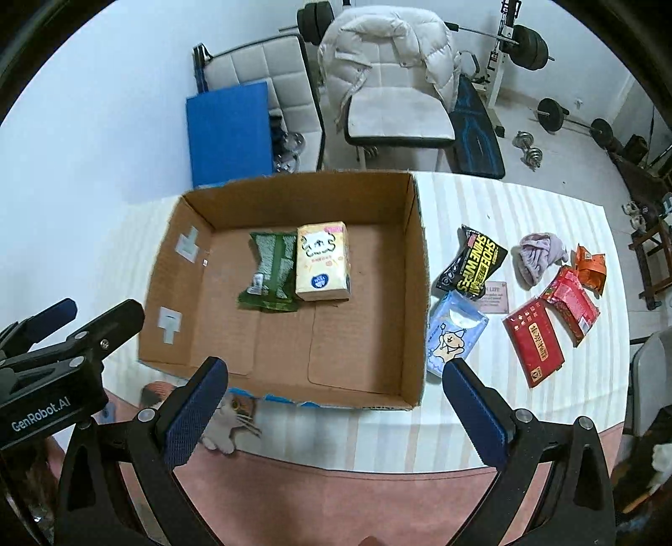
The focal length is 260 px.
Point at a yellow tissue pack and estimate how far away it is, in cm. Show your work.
Location: (322, 261)
Opposite edges: (320, 223), (323, 300)
Size in pixels = sqrt((323 - 320)^2 + (300 - 223)^2) = 77 px
Physical size: about 9.7 cm
Depth = focal length * physical size / size in pixels = 260 * 9.7 / 77 = 32.8 cm
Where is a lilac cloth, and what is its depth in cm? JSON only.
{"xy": [540, 256], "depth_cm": 28.4}
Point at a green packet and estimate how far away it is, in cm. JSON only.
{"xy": [271, 273], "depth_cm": 31.9}
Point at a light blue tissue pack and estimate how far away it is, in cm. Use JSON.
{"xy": [454, 332], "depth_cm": 28.7}
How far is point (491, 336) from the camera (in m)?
0.302
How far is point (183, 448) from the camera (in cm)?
6.2
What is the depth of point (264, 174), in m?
0.739
